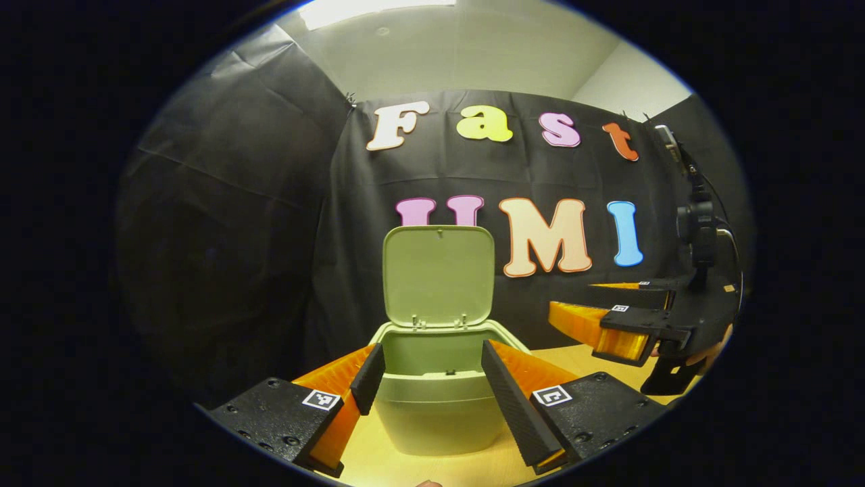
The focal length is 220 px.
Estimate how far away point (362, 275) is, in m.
0.82
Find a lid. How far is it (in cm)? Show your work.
Pixel: (440, 256)
Edges: (383, 276), (493, 276)
Apparent size = 493 - 383 = 110 px
Physical size: about 19.2 cm
Distance from the camera = focal length * physical size / apparent size = 220 * 19.2 / 110 = 38.4 cm
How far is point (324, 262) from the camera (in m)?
0.80
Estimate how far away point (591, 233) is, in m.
0.64
